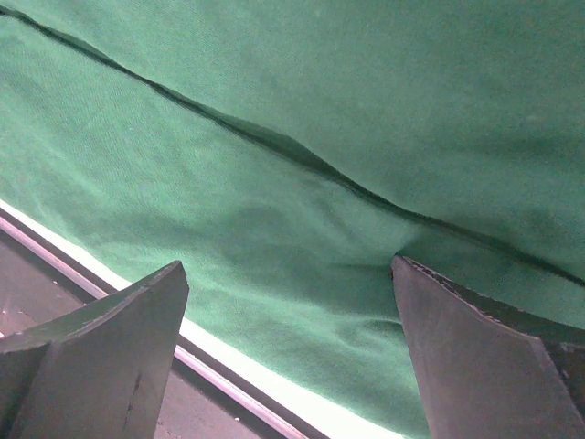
Prompt: Verify: point column 496, row 147 has smaller depth from the camera than point column 80, row 380. Write 1 for yes and 0 for no.
Response: 0

Prompt: How much distance separates the camera from point column 485, row 112?
Response: 12 centimeters

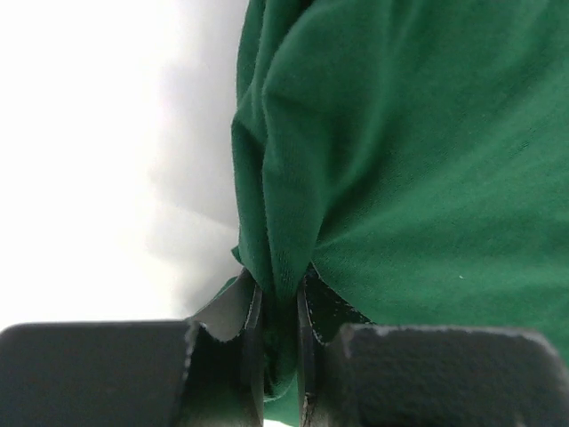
Prompt: How much distance separates the camera from point column 541, row 157?
Response: 14 centimeters

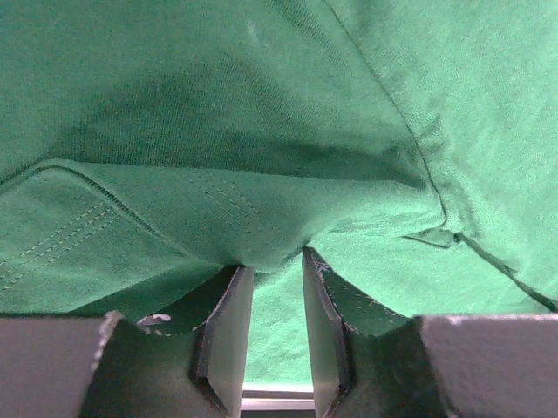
Prompt: How much distance separates the camera from point column 23, row 223?
Response: 10 centimeters

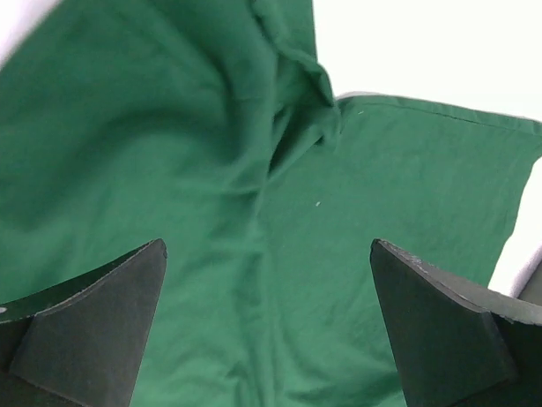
Prompt: How much distance separates the camera from point column 369, row 76?
Response: 27 centimeters

